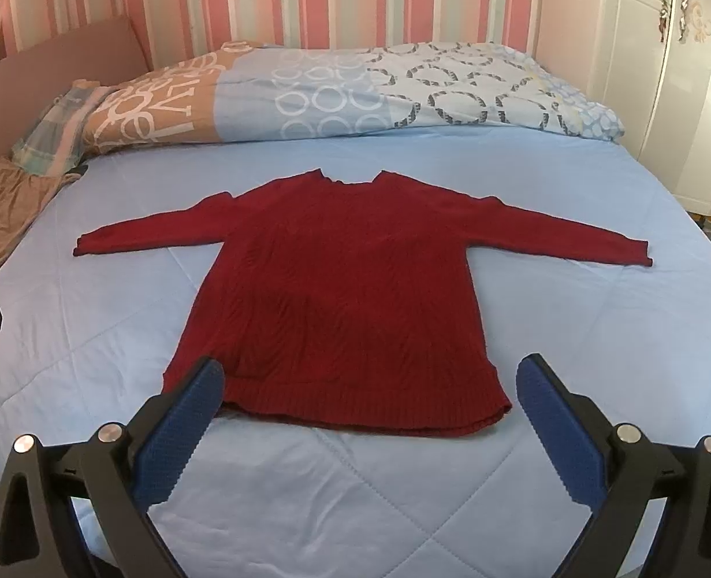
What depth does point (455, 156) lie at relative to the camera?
79.8 cm

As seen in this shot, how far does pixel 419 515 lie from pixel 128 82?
71.73 inches

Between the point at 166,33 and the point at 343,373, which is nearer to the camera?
the point at 343,373

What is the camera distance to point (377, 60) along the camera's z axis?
1.003m

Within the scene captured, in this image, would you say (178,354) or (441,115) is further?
(441,115)

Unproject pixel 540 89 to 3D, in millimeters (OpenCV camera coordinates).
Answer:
(612, -647, 921)

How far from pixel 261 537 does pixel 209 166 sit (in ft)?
2.726

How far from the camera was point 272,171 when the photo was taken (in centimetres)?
78.5

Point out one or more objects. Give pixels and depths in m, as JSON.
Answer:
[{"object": "patterned duvet", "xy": [356, 92], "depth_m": 0.854}, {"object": "light blue bed", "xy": [627, 352], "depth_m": 0.399}, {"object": "dark red knitted sweater", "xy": [344, 300], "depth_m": 0.489}]

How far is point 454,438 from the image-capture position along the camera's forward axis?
355mm

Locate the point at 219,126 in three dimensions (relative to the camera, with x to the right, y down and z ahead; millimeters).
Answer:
(-389, -451, 879)

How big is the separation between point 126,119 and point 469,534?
50.92 inches

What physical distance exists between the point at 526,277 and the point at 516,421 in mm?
247

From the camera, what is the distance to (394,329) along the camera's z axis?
449mm

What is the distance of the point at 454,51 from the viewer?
1.173m

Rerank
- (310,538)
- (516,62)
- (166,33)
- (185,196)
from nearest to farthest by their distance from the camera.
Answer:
(310,538) < (185,196) < (516,62) < (166,33)

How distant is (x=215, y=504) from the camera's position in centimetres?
31.4

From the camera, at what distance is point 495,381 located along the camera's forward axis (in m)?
0.352
